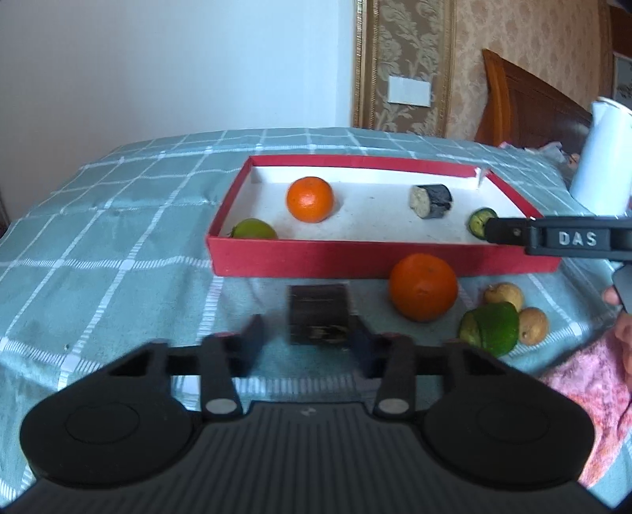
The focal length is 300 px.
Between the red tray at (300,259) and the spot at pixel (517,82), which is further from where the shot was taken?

The spot at pixel (517,82)

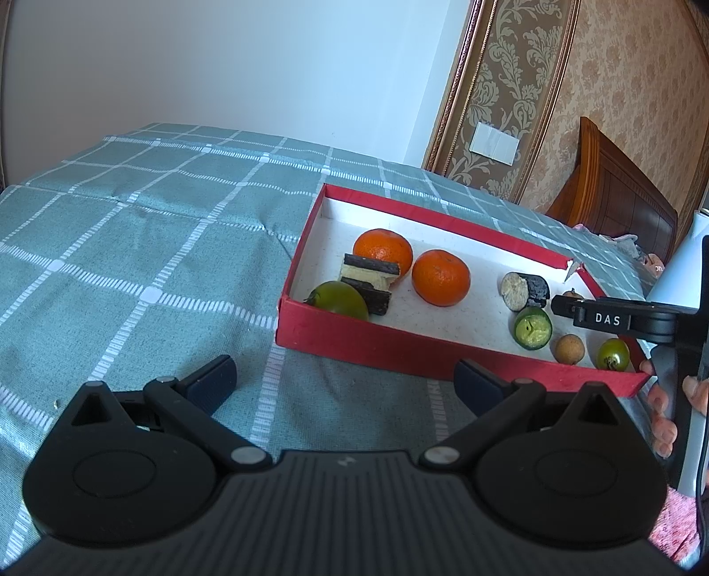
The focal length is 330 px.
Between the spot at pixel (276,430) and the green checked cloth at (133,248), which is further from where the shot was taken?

The green checked cloth at (133,248)

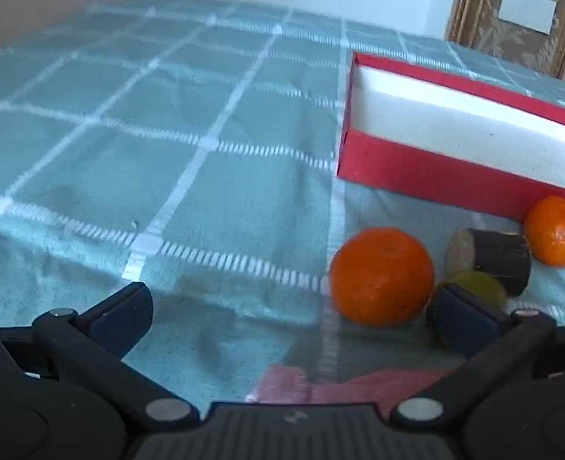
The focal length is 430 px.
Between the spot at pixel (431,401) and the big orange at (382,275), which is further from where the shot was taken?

The big orange at (382,275)

